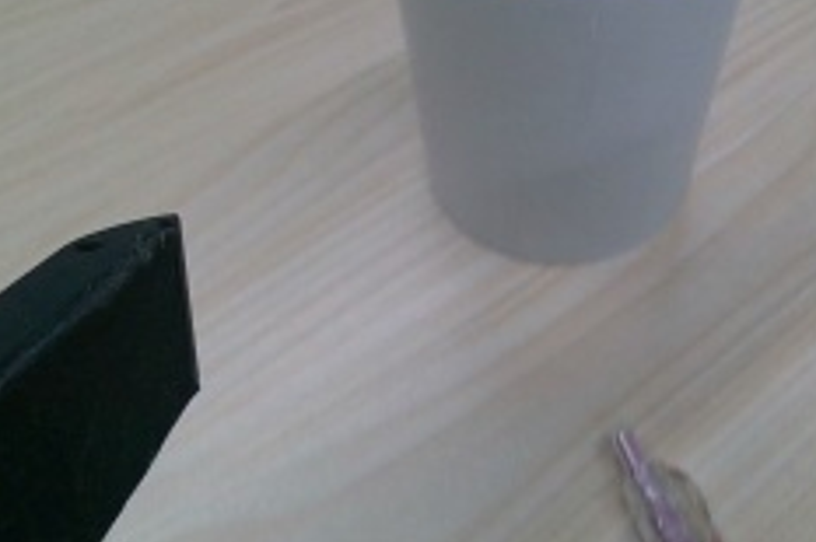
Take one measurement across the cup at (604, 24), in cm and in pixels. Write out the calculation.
Physical size: about 7.3 cm
Edge pixels: (404, 24), (730, 24)
Size in pixels = 730 - 404 = 326 px
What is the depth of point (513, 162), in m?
0.188
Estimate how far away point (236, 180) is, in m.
0.243
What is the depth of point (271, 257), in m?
0.224
